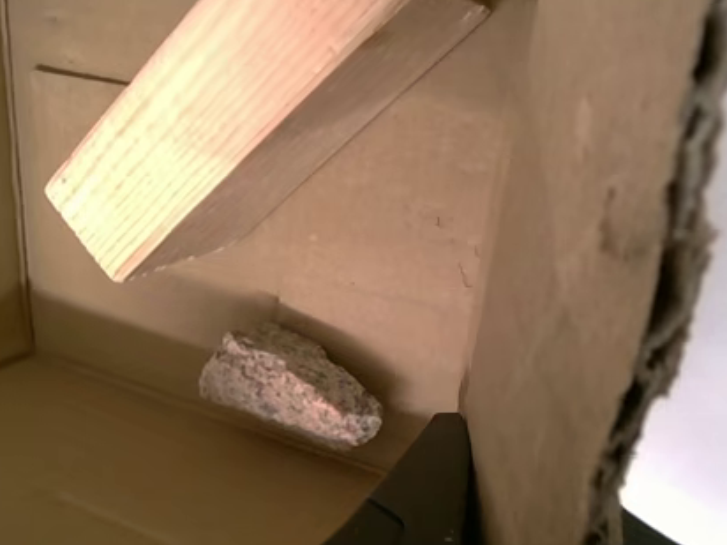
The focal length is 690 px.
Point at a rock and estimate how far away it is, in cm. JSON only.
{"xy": [274, 376], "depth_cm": 23.5}
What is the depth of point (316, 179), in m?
0.24
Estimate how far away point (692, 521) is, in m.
0.23
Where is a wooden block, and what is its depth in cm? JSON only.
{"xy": [339, 2], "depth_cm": 15.4}
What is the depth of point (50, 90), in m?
0.27
